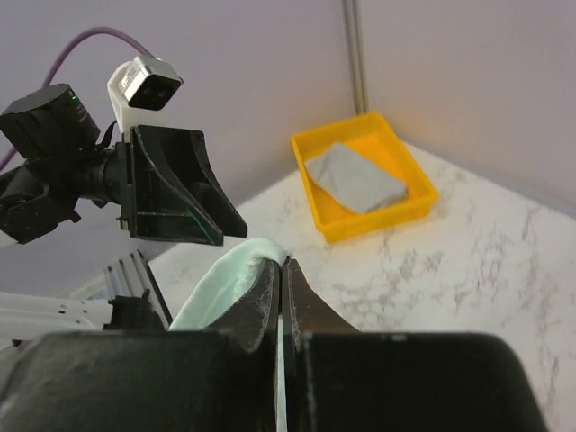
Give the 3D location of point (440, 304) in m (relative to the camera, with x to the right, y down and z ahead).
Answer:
(0.257, 0.146, 0.583)

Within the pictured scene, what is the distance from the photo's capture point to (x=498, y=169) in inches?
28.97

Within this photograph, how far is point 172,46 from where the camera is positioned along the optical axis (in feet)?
2.253

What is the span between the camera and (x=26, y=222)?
14.07 inches

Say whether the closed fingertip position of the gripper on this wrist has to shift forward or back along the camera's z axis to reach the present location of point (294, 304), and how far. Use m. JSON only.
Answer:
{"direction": "back", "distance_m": 0.056}

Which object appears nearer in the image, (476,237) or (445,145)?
(476,237)

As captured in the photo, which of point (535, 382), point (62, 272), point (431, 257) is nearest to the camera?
point (535, 382)

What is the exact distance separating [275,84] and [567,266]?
27.24 inches

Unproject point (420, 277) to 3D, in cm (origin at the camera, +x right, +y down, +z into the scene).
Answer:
(24.0, 10.8, 62.7)

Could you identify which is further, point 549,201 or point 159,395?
point 549,201

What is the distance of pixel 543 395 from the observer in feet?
1.512

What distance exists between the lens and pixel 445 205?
0.729m

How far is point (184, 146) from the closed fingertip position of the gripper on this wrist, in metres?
0.240

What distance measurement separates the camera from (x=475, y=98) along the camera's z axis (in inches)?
27.24

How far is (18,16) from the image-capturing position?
548 mm

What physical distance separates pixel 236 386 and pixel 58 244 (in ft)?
2.871

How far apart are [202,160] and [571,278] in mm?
601

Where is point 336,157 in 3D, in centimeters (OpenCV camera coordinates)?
(12.3, -14.6, 87.0)

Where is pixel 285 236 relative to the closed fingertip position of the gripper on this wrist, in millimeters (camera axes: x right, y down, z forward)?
(1, 22, 632)

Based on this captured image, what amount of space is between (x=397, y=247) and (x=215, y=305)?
0.580 metres

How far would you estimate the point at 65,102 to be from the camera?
31.6 centimetres

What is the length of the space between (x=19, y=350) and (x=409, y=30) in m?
0.962

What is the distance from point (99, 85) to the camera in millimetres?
657

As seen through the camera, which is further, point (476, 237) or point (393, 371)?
point (476, 237)

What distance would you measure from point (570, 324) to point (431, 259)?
0.711 feet

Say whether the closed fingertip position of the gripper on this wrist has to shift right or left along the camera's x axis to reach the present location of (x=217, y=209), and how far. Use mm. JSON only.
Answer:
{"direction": "left", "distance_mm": 63}

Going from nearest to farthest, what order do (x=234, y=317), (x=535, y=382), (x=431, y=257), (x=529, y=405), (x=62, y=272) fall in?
1. (x=529, y=405)
2. (x=234, y=317)
3. (x=535, y=382)
4. (x=431, y=257)
5. (x=62, y=272)
